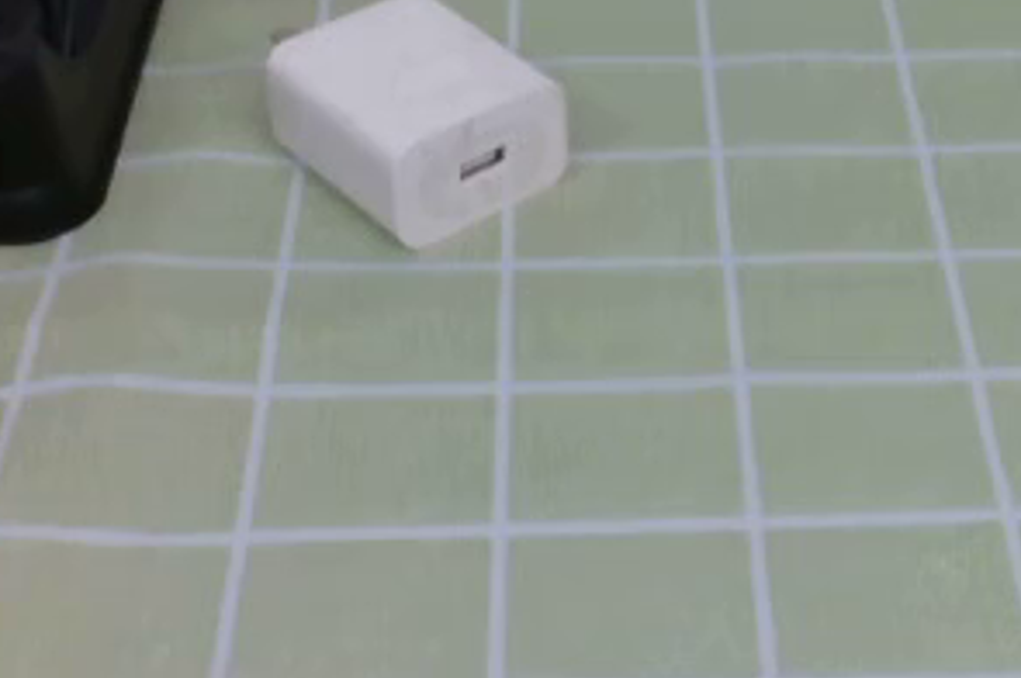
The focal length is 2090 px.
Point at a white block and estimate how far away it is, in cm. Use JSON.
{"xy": [392, 98], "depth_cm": 45.2}
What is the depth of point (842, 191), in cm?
47.6
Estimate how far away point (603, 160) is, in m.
0.48
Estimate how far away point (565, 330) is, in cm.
43.7
